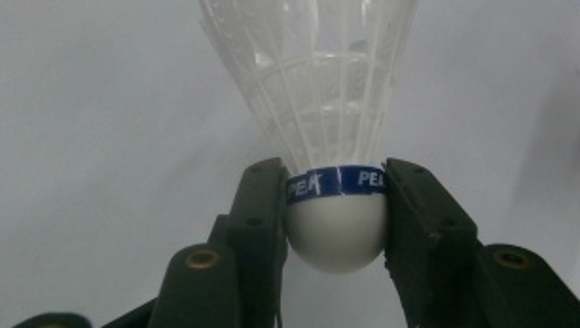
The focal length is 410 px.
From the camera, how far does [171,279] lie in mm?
65

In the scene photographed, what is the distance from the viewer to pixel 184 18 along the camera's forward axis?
19.1 centimetres

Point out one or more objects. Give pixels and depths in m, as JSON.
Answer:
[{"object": "white shuttlecock", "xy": [328, 131], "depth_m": 0.082}]

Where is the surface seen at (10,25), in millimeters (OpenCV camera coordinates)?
(-110, -54, 162)

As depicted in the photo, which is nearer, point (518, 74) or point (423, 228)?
point (423, 228)

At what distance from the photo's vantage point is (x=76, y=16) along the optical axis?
0.173 m

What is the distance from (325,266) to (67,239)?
98 mm

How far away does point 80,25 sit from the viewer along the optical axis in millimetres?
172

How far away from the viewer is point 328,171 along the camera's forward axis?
8.2cm

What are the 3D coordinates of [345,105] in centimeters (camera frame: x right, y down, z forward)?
(1.1, -1.2, 8.1)

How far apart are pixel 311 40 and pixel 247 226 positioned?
37 millimetres

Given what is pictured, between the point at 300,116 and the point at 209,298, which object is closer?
the point at 209,298

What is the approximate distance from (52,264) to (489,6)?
0.296 meters

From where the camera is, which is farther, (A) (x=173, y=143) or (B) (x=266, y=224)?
(A) (x=173, y=143)

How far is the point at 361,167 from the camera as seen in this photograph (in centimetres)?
8.3

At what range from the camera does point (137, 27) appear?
0.181 m

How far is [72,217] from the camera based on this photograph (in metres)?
0.142

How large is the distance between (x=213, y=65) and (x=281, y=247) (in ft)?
0.411
